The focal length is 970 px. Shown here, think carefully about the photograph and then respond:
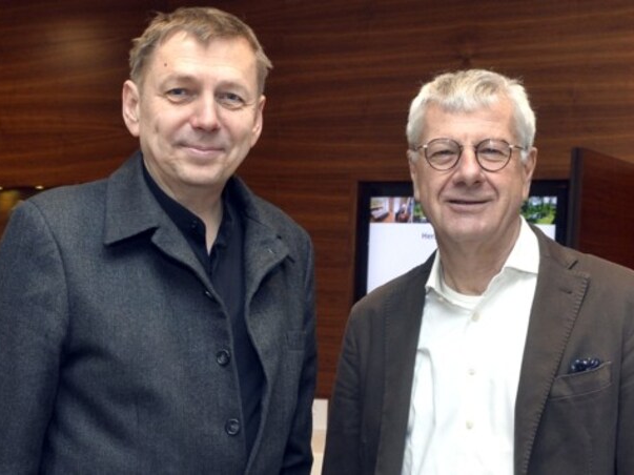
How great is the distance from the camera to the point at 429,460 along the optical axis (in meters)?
1.87

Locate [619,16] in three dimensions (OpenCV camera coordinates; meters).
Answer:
(1.45, -1.06, 4.64)

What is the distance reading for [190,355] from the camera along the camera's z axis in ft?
5.62

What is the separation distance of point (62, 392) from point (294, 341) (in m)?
0.46

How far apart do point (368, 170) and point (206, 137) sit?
364cm

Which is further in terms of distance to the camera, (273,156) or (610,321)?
(273,156)

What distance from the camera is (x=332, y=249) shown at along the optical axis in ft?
18.0

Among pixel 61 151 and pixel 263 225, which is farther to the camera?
pixel 61 151

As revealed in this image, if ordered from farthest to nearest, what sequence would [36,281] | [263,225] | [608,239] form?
[608,239] > [263,225] > [36,281]

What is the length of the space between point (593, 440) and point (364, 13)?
13.1 ft

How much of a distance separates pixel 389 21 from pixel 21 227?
3.93m

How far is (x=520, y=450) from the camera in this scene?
176 centimetres

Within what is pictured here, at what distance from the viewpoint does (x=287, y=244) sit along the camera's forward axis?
6.61 feet

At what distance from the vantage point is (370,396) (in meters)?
2.03

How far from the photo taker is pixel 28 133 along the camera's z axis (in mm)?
6493

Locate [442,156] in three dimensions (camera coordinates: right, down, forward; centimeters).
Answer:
(24, -16, 187)

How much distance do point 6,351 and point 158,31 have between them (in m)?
0.62

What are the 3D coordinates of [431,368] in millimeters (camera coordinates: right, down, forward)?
(229, 261, 1940)

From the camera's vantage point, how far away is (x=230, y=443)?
172 cm

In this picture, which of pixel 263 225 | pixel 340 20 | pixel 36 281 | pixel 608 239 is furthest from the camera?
pixel 340 20

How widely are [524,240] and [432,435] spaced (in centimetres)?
43

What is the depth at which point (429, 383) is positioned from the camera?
6.35 ft
